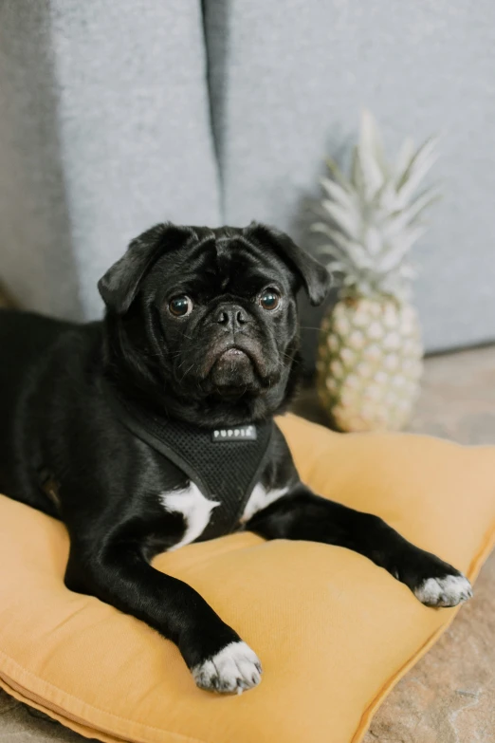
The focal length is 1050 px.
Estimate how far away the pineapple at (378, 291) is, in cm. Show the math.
Opposite edges: (372, 116), (346, 432)
Physical size ≈ 28.8 cm
Size in the image = √((372 - 346)² + (432 - 116)²) = 317 px
Distance from the camera = focal length × physical size / size in the image = 1050 × 28.8 / 317 = 95.4 cm
